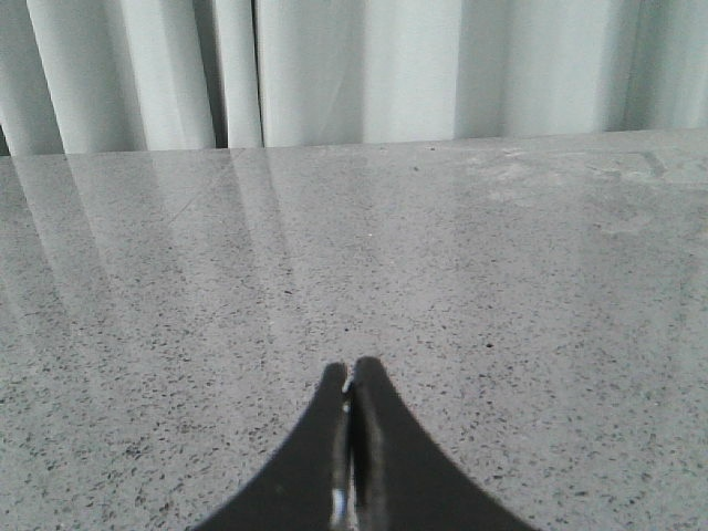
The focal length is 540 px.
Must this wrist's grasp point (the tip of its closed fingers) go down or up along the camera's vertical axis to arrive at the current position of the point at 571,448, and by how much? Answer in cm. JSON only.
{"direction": "down", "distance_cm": 4.4}

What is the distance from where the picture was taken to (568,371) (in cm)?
25.3

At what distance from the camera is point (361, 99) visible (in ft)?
2.12

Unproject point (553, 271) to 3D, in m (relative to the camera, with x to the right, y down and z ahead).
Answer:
(0.127, 0.012, 0.341)

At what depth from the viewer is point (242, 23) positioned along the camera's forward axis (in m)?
0.61

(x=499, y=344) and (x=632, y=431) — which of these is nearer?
(x=632, y=431)

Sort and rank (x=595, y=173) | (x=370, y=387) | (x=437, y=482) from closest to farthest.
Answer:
(x=437, y=482), (x=370, y=387), (x=595, y=173)

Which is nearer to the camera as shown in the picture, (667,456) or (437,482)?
(437,482)

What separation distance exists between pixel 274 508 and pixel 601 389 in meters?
0.21

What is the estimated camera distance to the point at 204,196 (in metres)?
0.52

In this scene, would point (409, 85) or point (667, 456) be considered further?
point (409, 85)

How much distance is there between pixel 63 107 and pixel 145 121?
98 mm

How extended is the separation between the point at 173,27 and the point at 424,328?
496mm

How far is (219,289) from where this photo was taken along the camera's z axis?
1.137 feet

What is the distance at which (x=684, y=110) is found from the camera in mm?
627

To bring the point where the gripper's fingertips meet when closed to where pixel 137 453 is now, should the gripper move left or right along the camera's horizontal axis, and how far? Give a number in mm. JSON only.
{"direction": "left", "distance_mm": 89}

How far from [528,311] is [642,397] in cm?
7.7

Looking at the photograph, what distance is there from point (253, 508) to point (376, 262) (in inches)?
12.01

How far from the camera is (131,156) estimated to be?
2.178ft

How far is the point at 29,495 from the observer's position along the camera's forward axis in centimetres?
20.7

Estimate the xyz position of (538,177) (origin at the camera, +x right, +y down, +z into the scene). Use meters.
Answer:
(0.174, -0.070, 0.507)

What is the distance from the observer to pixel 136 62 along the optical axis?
645 millimetres

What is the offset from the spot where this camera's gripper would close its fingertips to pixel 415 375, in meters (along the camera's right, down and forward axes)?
(0.028, 0.026, 0.140)

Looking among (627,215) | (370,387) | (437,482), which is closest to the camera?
(437,482)

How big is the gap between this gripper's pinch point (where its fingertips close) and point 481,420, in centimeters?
12.8

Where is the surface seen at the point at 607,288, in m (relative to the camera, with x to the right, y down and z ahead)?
(0.150, 0.021, 0.319)

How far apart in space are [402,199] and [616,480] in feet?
1.01
